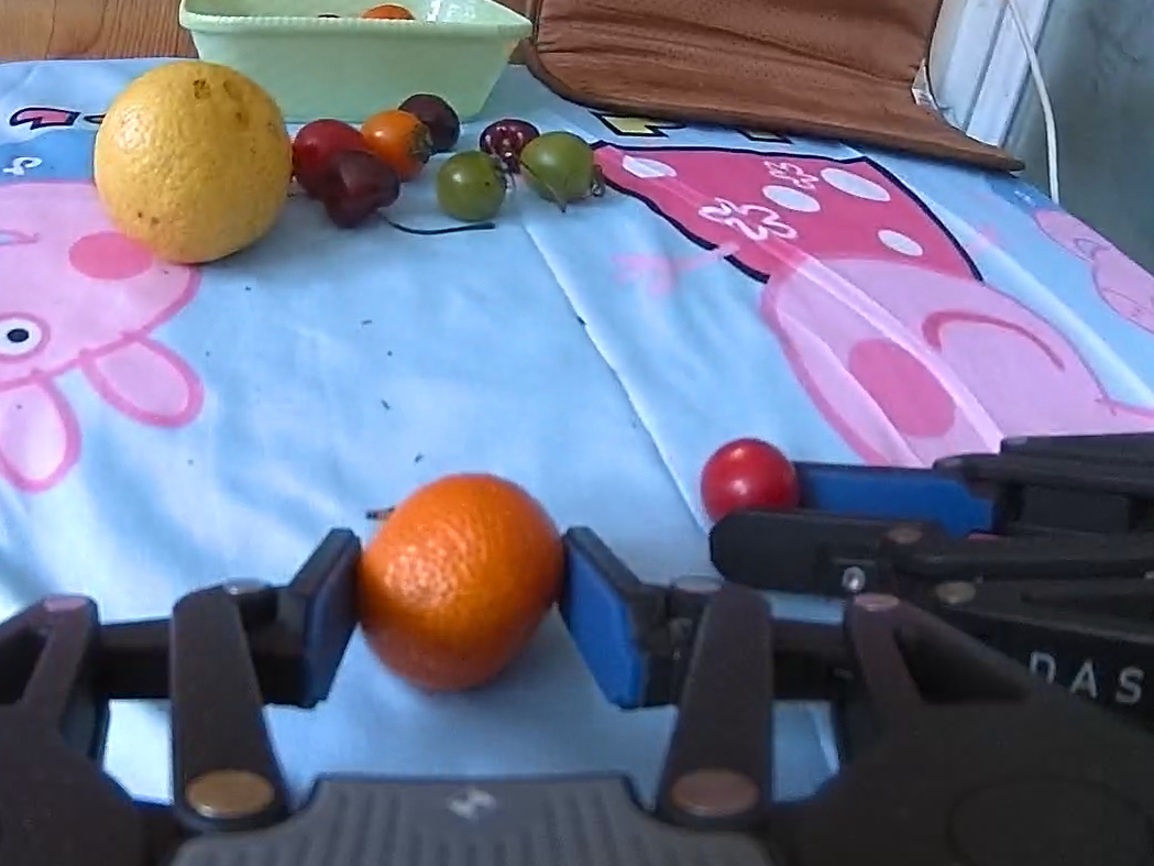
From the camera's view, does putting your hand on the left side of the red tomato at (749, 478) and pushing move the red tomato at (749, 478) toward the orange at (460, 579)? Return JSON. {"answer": "no"}
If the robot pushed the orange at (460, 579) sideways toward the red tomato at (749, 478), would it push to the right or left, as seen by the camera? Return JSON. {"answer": "right"}
